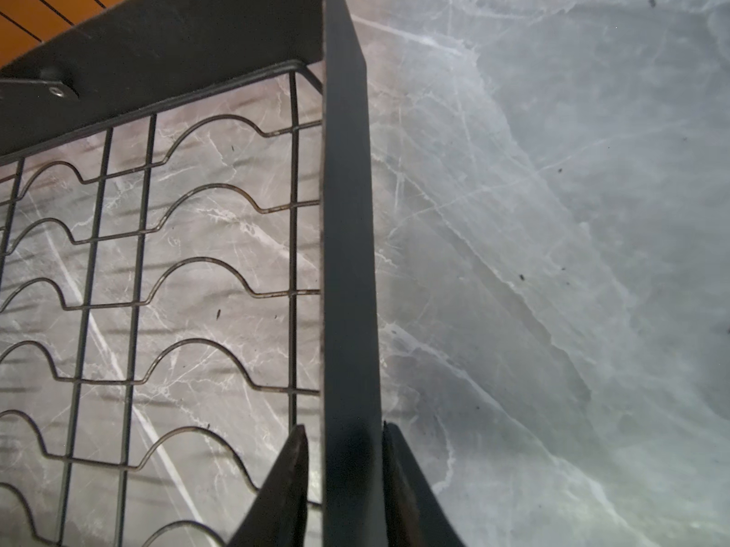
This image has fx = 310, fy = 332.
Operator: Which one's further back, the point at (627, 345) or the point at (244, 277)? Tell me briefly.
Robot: Farther: the point at (244, 277)
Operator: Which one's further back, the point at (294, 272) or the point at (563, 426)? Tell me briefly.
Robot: Farther: the point at (294, 272)
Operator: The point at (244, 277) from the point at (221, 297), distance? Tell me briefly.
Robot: 1.7 cm
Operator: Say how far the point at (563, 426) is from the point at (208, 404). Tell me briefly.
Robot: 15.7 cm
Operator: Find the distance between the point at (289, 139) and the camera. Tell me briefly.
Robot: About 16.5 cm from the camera.
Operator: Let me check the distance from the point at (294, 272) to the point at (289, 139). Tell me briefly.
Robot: Estimated: 7.0 cm.
